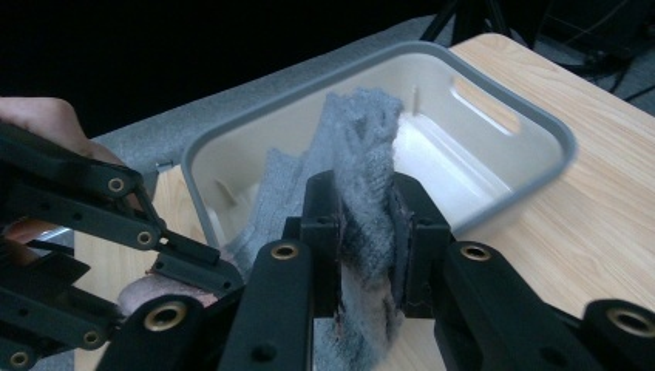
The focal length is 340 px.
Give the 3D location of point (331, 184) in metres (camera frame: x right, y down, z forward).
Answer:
(0.001, 0.000, 0.093)

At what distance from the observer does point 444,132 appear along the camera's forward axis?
0.366 m

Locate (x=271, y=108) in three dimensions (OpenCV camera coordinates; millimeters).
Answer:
(-50, -71, 307)

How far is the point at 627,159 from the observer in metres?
0.323

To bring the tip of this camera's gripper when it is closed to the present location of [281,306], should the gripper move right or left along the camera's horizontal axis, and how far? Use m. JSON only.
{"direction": "left", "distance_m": 0.016}

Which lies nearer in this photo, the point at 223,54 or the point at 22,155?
the point at 22,155

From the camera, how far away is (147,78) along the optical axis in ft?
2.781

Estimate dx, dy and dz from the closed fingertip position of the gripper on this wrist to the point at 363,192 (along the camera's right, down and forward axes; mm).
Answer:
(1, -7, -19)

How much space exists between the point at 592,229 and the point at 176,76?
3.016ft

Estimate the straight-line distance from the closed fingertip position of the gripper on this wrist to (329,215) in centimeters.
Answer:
3.6

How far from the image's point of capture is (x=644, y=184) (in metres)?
0.305

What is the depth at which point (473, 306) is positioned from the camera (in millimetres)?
58

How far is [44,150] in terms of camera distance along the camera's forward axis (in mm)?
112

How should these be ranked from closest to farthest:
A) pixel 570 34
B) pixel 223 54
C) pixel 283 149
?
pixel 283 149
pixel 223 54
pixel 570 34

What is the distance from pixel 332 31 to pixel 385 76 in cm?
76.7

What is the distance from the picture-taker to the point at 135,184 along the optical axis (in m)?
0.124

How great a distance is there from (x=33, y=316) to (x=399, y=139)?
0.328 metres

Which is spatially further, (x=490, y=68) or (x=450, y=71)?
(x=490, y=68)

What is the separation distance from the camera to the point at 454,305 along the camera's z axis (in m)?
0.069

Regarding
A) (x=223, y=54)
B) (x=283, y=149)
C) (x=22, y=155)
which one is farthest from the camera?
(x=223, y=54)

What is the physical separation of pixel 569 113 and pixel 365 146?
376mm

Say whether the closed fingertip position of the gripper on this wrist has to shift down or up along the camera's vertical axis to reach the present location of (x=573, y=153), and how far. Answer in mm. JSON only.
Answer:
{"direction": "up", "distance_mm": 31}

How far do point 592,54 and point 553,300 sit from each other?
1459 mm

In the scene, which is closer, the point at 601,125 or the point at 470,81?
the point at 470,81

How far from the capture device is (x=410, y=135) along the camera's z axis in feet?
1.224

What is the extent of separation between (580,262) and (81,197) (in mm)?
337

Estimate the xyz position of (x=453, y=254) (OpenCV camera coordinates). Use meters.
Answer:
(0.027, 0.014, 0.071)
